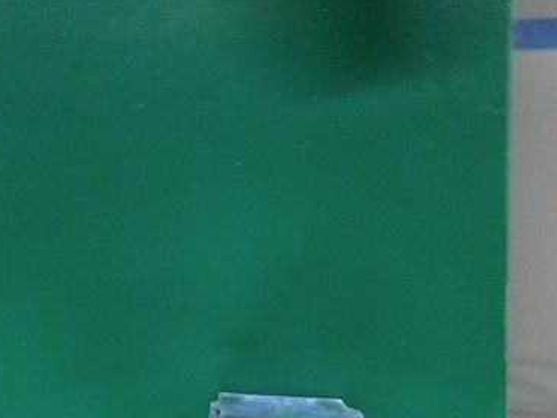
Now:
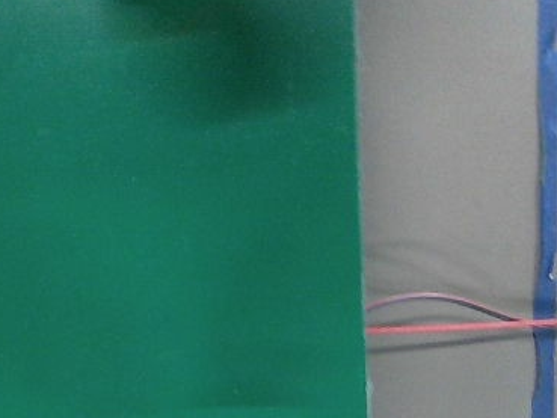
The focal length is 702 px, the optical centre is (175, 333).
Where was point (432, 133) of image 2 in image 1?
out of view
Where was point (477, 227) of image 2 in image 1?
out of view
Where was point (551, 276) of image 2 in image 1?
out of view
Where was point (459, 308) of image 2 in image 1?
out of view
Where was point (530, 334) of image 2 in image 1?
out of view
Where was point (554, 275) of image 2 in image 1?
out of view
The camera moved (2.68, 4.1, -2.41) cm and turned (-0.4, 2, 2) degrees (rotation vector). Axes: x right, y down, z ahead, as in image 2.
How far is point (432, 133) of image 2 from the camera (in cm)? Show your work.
Match in image 1: out of view, so can't triangulate
Estimated depth ≈ 27.6 cm
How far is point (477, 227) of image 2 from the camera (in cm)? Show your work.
Match in image 1: out of view, so can't triangulate
Estimated depth ≈ 28.3 cm
